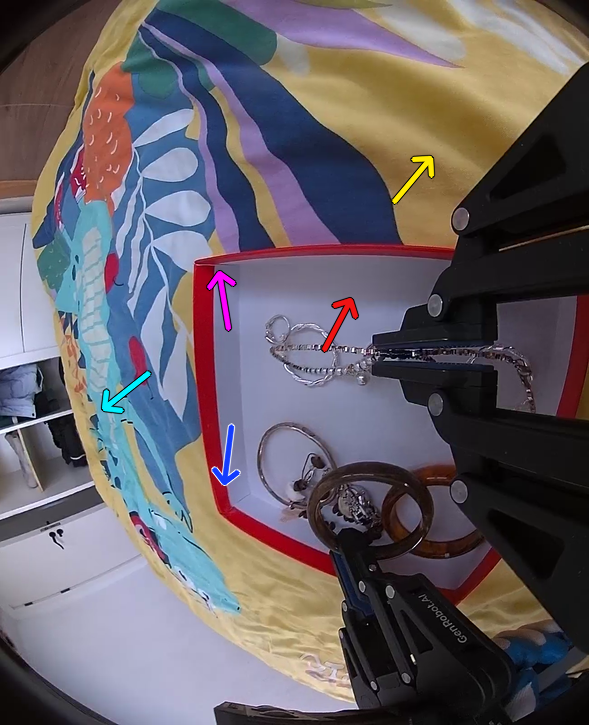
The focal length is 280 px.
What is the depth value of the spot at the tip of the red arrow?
5.9 inches

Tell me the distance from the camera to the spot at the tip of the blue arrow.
8.1 inches

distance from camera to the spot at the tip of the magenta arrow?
6.7 inches

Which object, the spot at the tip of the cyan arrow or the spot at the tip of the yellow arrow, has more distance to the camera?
the spot at the tip of the cyan arrow

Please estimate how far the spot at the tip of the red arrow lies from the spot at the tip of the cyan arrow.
21.5 inches

